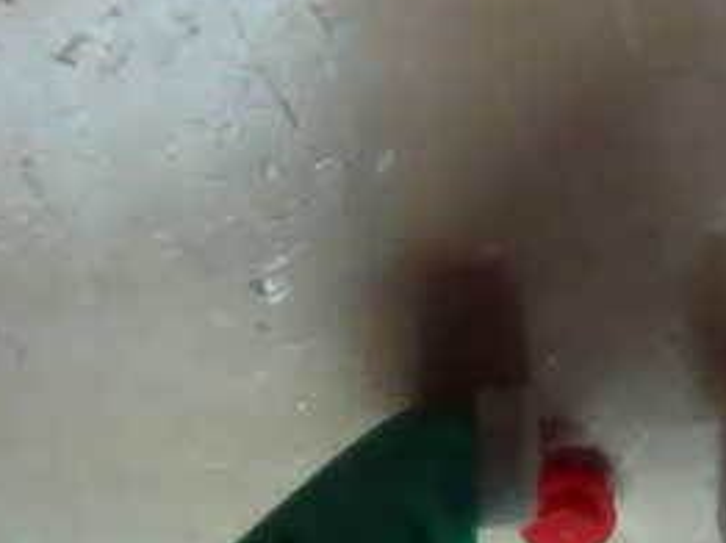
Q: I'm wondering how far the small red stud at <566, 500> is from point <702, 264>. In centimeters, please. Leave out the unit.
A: 1.7
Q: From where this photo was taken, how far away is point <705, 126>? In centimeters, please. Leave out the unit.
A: 5.0
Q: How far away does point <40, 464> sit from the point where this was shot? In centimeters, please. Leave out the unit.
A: 6.7
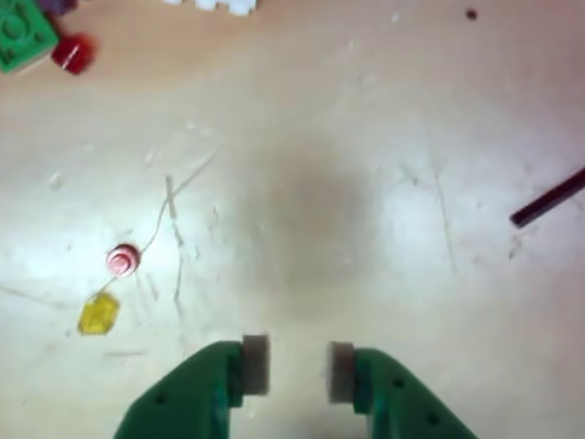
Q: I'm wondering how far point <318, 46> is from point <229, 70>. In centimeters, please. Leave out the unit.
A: 3.3
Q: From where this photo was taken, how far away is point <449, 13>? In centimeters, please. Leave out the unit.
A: 15.8
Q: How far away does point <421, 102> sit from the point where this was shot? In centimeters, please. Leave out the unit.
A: 16.2
